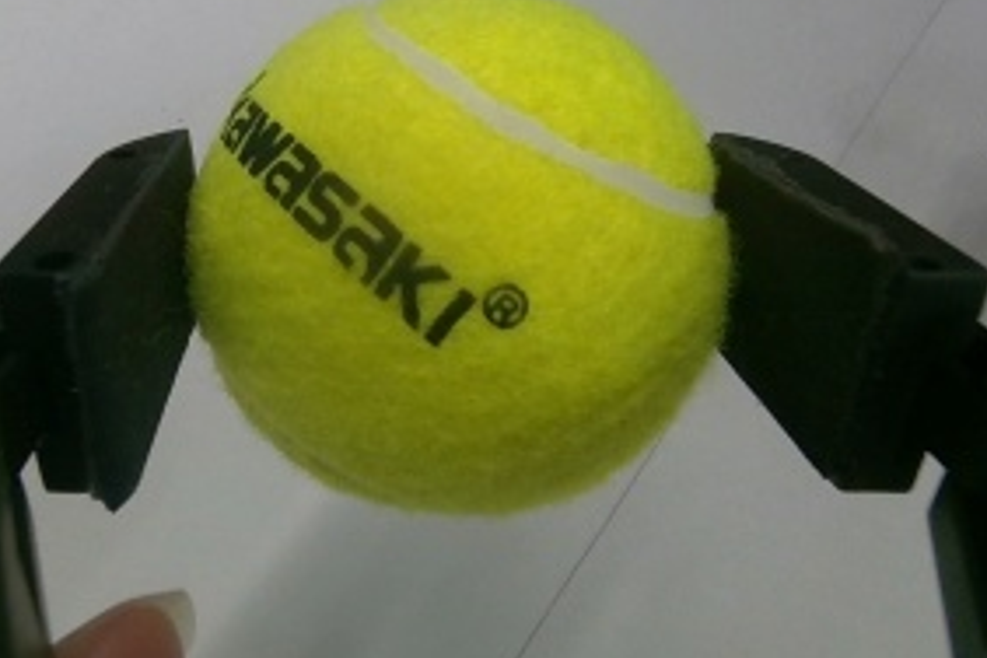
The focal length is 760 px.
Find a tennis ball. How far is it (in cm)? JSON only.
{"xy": [456, 236], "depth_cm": 8.3}
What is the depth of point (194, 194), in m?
0.101
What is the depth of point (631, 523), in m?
0.206
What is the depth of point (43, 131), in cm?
24.8
